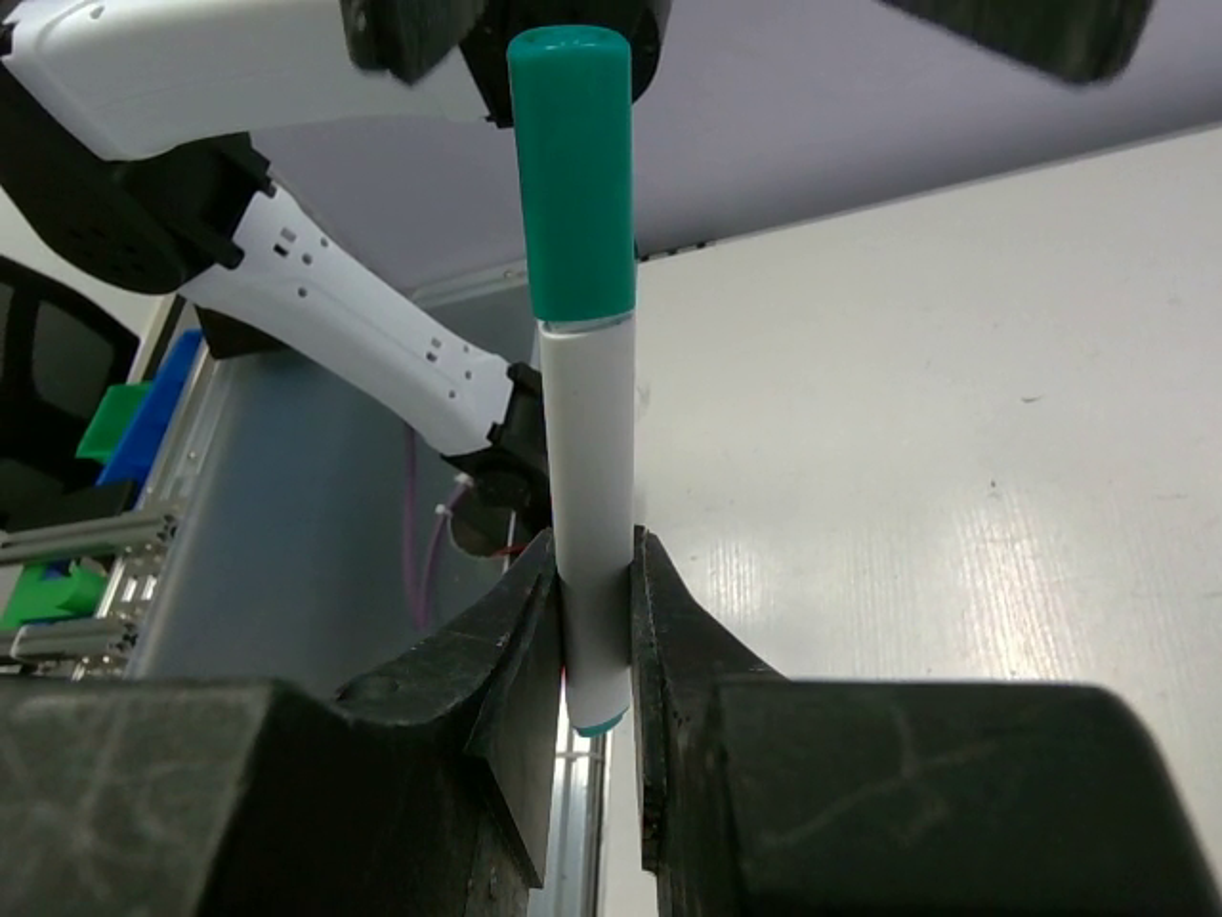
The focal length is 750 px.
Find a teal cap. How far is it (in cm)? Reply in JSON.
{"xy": [569, 71], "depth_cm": 7.5}
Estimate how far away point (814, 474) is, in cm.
57.1
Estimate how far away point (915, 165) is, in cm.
68.5
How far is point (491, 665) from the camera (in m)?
0.083
